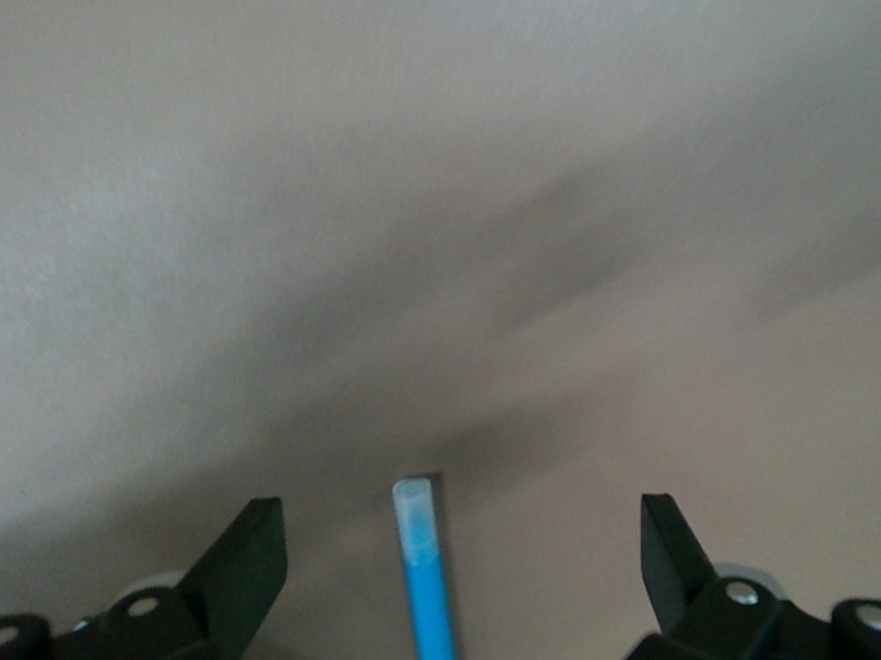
### Tell me the sideways offset of the blue marker at (411,494) relative to the end effector.
A: right 1 inch B: left 1 inch
B

### How far forward until the jaws are level with the blue marker at (411,494)?
A: 7 inches B: 2 inches C: 3 inches D: 1 inch
C

